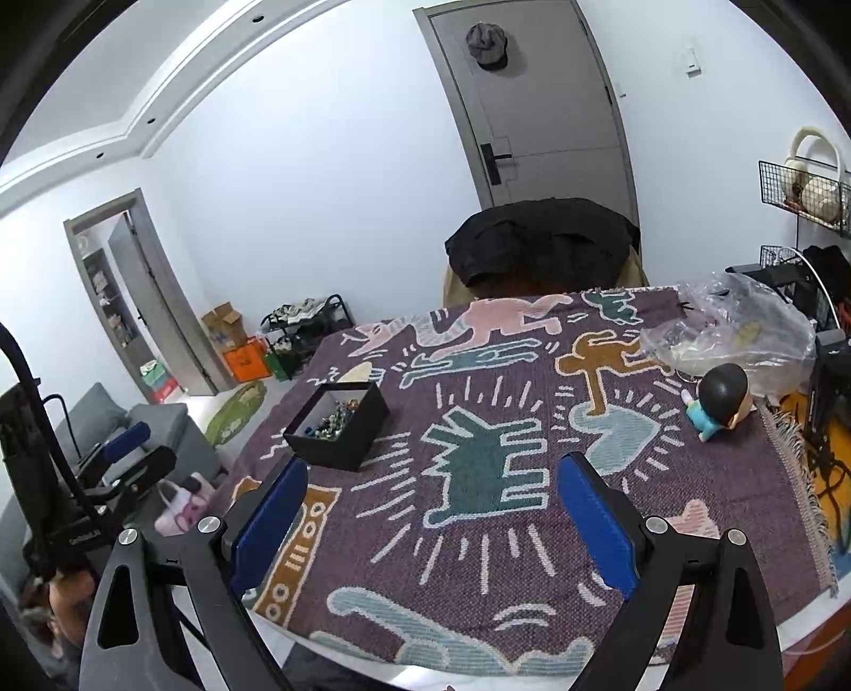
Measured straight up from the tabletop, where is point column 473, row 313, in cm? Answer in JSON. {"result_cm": 1.7}
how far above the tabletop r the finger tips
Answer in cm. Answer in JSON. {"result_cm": 19.3}
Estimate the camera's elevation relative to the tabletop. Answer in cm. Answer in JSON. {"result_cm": 29.1}
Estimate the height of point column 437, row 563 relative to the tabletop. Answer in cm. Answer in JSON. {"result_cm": 0.0}
